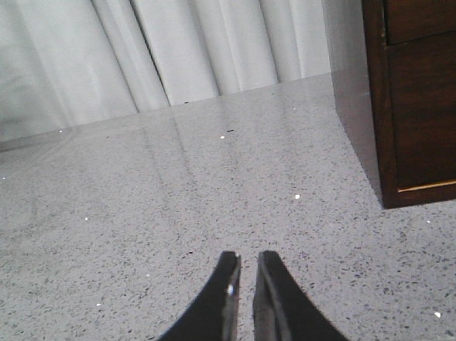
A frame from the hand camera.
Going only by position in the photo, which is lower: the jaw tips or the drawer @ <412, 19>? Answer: the jaw tips
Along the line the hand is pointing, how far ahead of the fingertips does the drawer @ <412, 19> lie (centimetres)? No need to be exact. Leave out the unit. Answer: 14
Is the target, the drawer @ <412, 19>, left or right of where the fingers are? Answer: right
